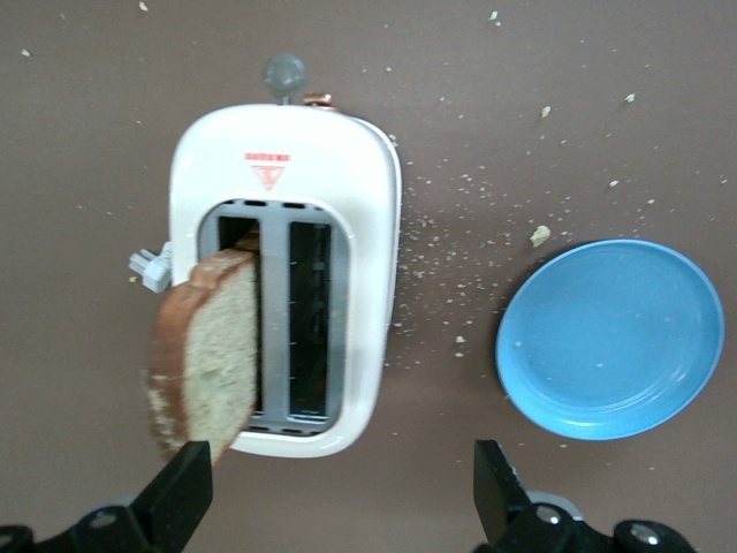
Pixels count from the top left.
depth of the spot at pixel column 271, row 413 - 29 cm
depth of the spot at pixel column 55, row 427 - 49 cm
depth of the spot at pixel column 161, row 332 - 20 cm
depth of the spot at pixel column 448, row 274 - 42 cm
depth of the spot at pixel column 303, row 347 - 30 cm
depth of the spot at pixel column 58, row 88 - 39 cm
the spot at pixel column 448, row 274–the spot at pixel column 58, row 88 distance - 39 cm
